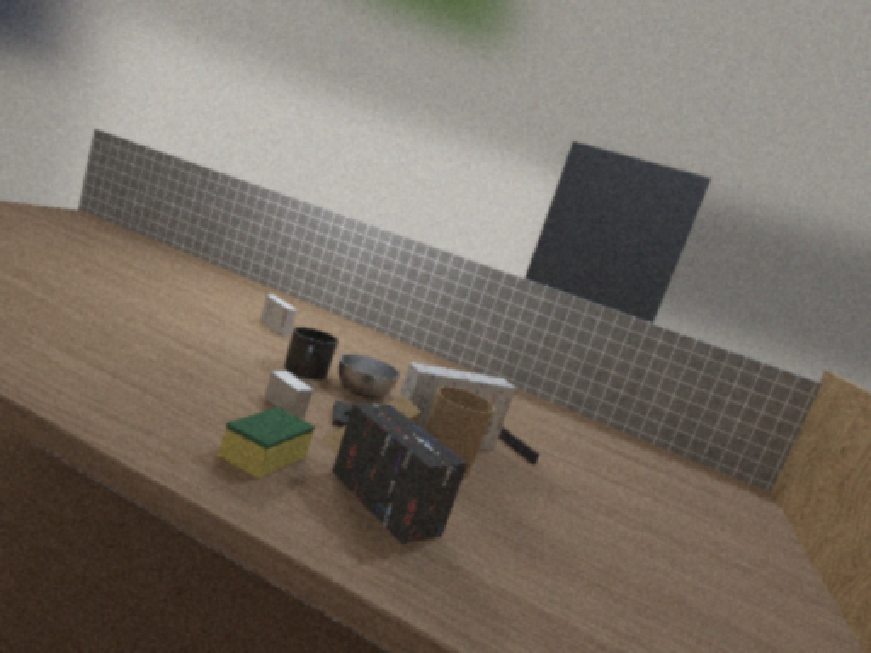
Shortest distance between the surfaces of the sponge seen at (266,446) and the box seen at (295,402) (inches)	2.9 in
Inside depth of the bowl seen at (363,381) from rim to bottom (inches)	1.5 in
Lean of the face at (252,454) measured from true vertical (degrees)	0°
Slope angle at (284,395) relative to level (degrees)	89°
